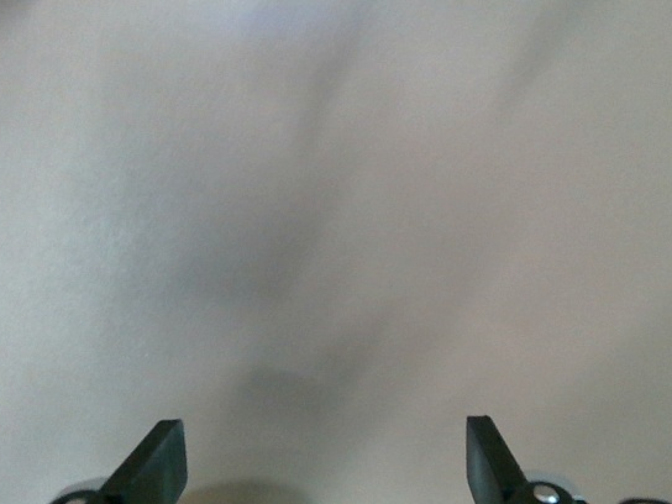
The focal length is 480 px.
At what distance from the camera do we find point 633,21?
0.758 ft

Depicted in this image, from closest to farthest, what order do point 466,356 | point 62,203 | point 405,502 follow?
point 62,203, point 466,356, point 405,502

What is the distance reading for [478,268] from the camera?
0.291 metres

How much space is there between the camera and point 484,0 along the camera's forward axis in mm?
218

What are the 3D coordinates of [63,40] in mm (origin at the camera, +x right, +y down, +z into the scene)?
(-115, -90, 206)

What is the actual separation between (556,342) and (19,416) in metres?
0.351

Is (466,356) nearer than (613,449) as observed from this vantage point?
Yes

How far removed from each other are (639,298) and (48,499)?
1.402 feet

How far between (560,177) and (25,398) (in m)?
0.340

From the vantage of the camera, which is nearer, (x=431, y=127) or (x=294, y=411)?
(x=431, y=127)

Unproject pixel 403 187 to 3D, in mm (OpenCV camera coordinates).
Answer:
(37, -35, 259)

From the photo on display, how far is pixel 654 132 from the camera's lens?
0.860 ft

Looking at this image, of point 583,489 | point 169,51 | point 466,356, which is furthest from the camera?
point 583,489

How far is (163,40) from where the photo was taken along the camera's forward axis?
210 mm

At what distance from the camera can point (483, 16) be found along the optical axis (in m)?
0.221

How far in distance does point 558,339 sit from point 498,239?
0.103 m

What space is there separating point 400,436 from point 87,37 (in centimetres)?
31.2

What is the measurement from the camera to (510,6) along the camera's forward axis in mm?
221

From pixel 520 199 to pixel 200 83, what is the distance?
0.599 ft

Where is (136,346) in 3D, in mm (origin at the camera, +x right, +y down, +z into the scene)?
(-116, 55, 285)

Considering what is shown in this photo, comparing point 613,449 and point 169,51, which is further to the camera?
point 613,449

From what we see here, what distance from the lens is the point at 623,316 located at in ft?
1.073

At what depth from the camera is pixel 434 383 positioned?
33.2 centimetres
